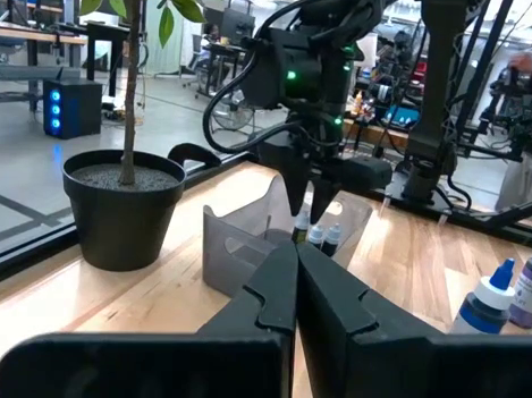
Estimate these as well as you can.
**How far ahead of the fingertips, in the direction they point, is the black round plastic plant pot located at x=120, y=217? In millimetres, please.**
About 218mm along the axis.

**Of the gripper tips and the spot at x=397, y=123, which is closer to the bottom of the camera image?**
The gripper tips are nearer the bottom of the camera image than the spot at x=397, y=123.

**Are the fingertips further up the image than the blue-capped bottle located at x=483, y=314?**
Yes.

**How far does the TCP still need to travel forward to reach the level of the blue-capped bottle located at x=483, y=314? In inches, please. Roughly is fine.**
Close to 6in.

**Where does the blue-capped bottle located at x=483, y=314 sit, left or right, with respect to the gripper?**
Right, as far as I can tell.

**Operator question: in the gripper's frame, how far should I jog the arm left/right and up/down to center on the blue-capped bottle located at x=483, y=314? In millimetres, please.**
It's 171mm to the right and 140mm down in the gripper's frame.

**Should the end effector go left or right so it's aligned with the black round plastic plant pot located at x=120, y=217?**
Going by the photo, left.

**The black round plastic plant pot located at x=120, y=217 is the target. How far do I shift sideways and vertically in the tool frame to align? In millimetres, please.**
You'd move 147mm to the left and 78mm down.

